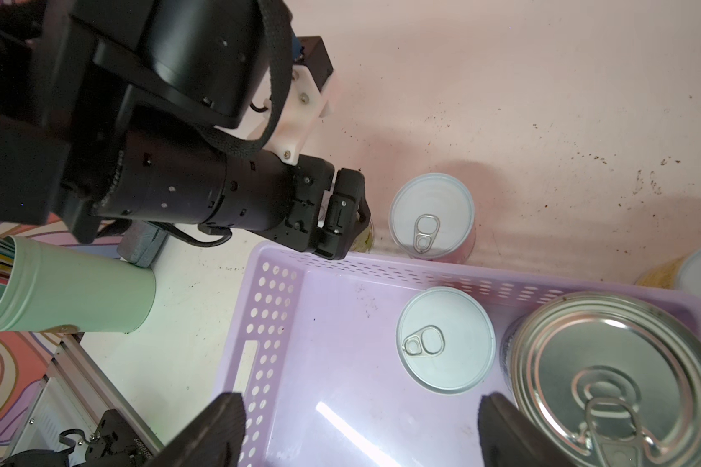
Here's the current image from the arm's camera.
Is the small can at 431,219 still farther away than 100 mm along the line the tool tip is pointing? True or false?
Answer:
True
How far left/right must the TCP travel to sit in line with the small can at 431,219, in millimeters? No need to be exact.
Answer:
57 mm right
